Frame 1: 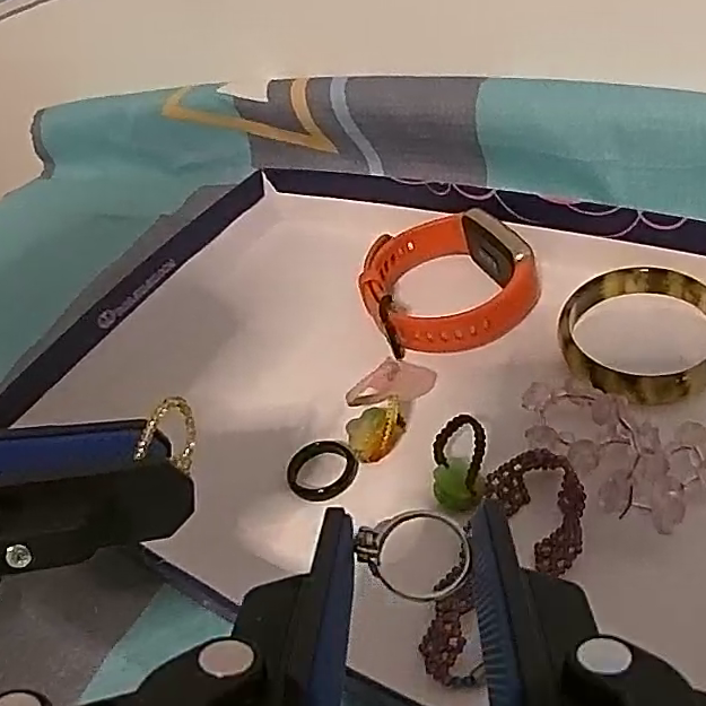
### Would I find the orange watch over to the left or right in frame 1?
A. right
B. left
A

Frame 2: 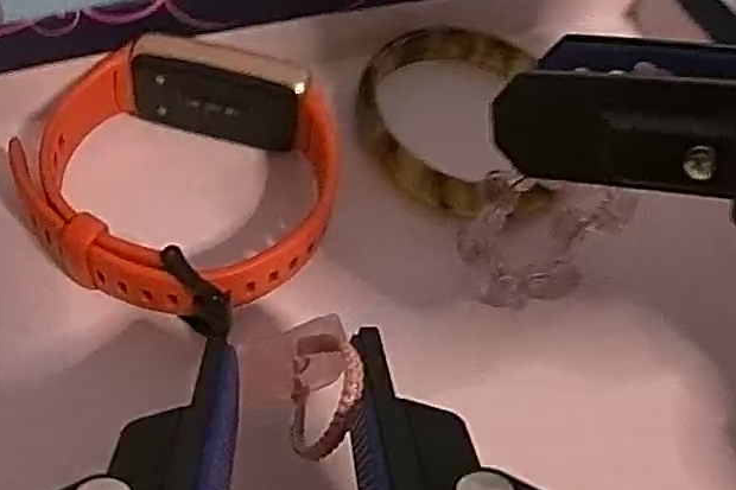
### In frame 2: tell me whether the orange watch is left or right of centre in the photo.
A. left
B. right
A

